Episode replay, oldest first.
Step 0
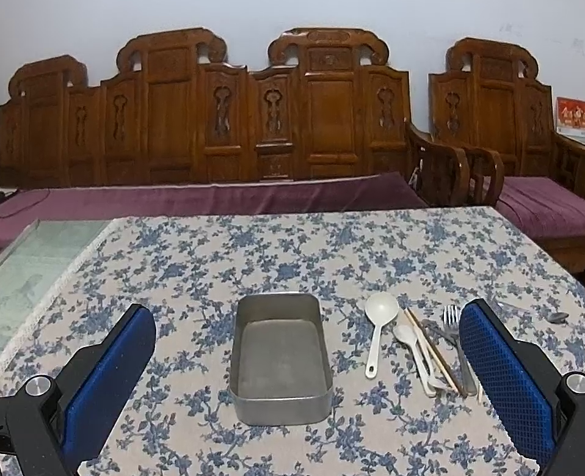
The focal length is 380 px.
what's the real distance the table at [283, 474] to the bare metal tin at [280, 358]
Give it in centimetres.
19.0
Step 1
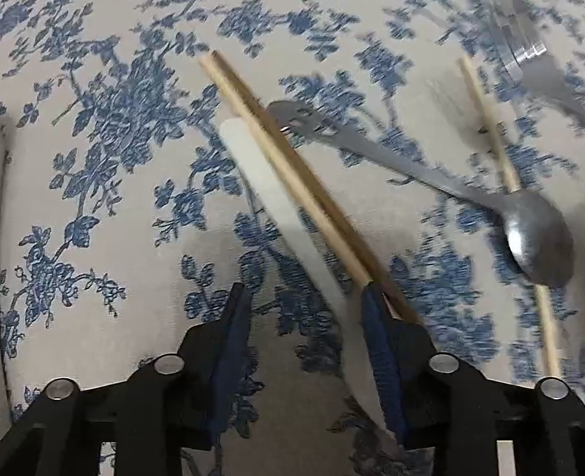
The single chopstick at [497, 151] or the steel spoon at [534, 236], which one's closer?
steel spoon
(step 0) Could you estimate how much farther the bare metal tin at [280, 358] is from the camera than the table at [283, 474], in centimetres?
16.8
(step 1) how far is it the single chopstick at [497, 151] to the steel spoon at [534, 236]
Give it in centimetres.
4.8
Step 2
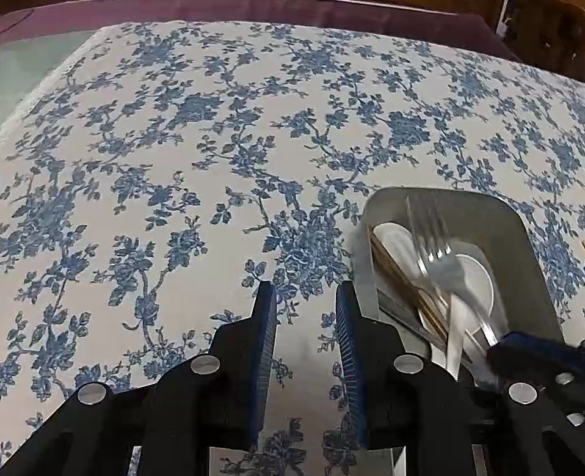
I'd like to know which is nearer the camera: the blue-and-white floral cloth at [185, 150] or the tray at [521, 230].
tray
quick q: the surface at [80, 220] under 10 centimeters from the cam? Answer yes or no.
No
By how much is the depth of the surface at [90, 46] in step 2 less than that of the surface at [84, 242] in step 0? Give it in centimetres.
37.0
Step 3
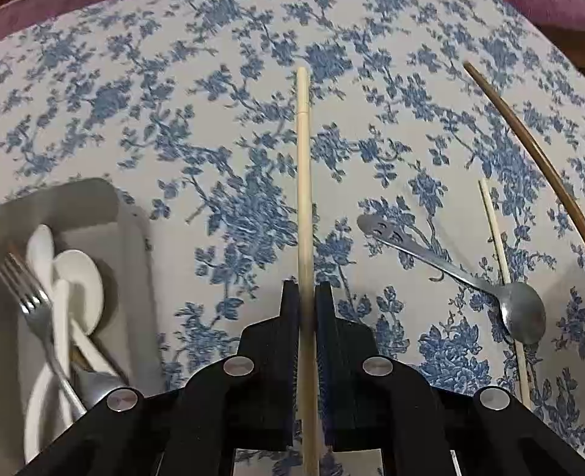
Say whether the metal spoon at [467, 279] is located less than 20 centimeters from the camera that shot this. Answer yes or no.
No
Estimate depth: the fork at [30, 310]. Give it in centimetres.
20.7
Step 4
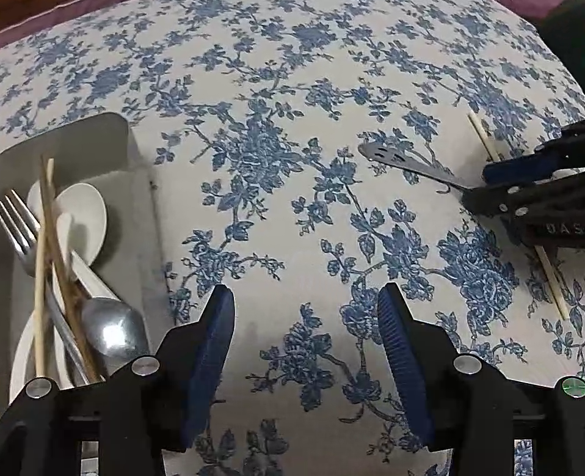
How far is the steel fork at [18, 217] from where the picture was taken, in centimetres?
20.1
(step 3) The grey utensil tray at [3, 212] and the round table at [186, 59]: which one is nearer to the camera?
grey utensil tray
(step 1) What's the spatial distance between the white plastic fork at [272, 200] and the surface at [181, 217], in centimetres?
3.8
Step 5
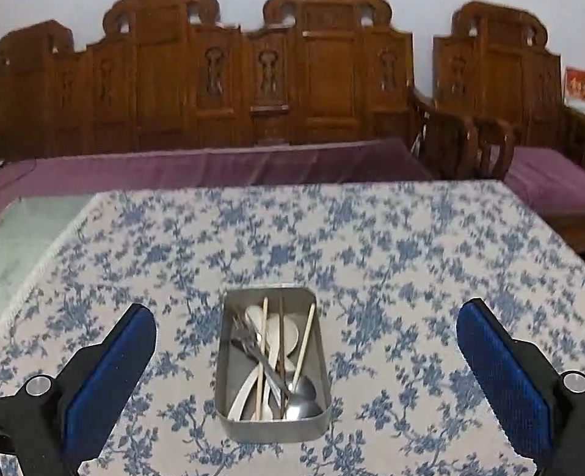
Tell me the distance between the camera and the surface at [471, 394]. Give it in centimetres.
40.5
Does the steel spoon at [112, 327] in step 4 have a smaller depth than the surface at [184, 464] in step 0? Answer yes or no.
Yes
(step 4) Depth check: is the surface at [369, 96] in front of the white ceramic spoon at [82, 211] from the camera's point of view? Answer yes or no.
No
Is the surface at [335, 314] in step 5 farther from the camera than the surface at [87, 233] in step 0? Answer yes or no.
No
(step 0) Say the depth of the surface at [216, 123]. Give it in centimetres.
153.5
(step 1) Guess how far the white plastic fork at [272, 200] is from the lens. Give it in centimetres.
15.2
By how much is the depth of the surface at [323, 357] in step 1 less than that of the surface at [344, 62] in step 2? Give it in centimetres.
33.9
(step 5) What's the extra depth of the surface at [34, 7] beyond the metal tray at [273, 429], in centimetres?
86.7
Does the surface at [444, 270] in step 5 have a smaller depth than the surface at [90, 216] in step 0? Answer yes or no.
Yes
